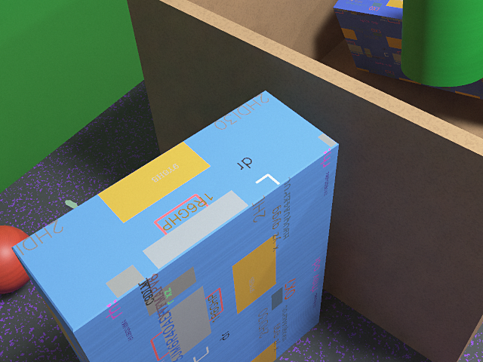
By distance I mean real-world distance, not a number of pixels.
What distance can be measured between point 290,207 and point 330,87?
74 millimetres

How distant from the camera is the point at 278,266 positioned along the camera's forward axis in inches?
14.43

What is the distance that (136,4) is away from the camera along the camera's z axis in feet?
1.39

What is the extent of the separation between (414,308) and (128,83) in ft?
2.08

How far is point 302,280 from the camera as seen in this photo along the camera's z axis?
407 millimetres

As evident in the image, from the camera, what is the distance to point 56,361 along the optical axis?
0.47 meters

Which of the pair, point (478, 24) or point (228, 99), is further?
point (478, 24)

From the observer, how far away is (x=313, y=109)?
36.7 cm

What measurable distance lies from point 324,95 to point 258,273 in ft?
0.36

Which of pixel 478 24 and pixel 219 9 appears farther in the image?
pixel 219 9

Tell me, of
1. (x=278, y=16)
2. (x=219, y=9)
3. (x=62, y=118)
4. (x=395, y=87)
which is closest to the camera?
(x=219, y=9)

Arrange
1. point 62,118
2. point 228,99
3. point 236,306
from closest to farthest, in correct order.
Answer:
point 236,306 → point 228,99 → point 62,118

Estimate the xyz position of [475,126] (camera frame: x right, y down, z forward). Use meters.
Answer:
(0.238, -0.056, 0.614)

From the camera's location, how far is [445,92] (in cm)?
64.8

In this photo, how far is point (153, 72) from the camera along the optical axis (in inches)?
18.43

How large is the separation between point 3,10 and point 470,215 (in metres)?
0.58

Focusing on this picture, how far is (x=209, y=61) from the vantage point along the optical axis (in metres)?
0.41

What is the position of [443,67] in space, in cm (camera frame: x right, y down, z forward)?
(15.8, -8.9, 47.3)

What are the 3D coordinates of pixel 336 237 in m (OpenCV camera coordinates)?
(0.069, 0.042, 0.442)

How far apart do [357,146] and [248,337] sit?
0.480ft

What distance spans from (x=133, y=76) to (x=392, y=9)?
481 millimetres

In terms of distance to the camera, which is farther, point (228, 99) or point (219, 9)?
point (219, 9)

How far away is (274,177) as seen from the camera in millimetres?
311
